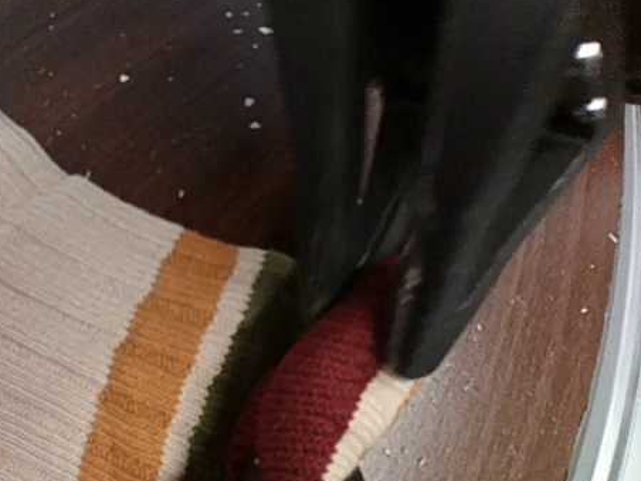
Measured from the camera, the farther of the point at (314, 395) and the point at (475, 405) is the point at (475, 405).
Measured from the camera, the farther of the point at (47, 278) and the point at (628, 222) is the point at (628, 222).
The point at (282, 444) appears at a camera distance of 8 centimetres.
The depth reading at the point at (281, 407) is 8 centimetres.
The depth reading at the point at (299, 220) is 9 centimetres.
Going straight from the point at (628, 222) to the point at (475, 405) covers 16 centimetres.
